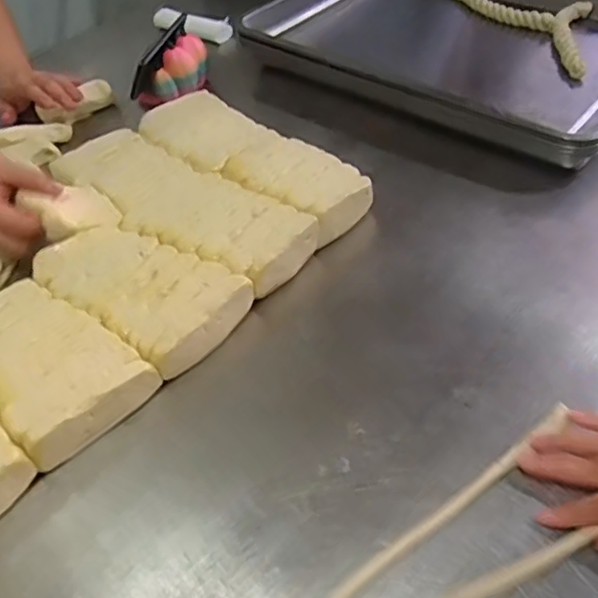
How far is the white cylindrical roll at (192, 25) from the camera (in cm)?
99.1
